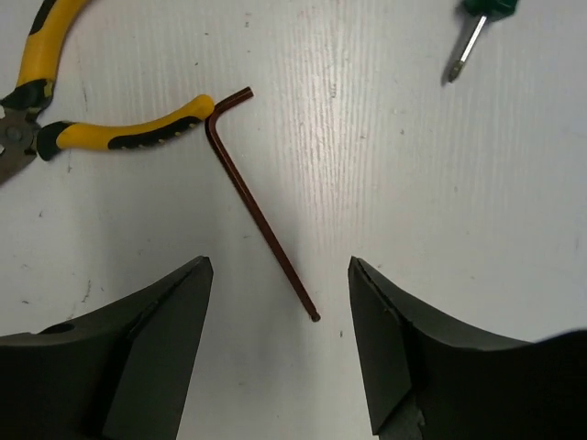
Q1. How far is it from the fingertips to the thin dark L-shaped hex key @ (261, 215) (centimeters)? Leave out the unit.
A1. 7

